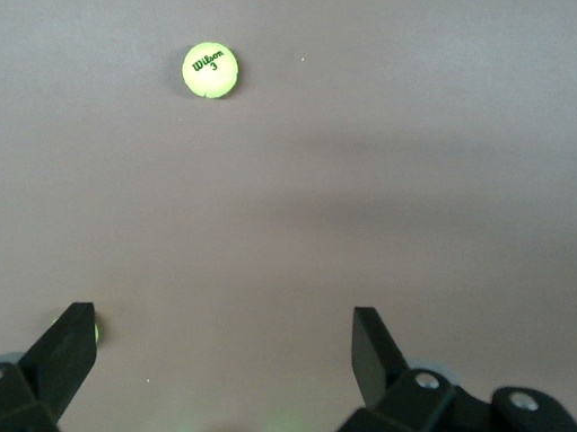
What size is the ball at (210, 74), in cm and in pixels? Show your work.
True size ≈ 6.7 cm
Edge pixels: (210, 42), (210, 97)
Size in pixels = 97 − 42 = 55 px
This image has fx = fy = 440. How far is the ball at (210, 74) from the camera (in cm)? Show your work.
Depth = focal length × true size / size in pixels = 440 × 6.7 / 55 = 53.6 cm
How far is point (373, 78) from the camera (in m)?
0.592
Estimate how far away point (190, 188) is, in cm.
61.3
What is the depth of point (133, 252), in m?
0.627
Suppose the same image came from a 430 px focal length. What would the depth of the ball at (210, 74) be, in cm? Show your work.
Depth = focal length × true size / size in pixels = 430 × 6.7 / 55 = 52.4 cm
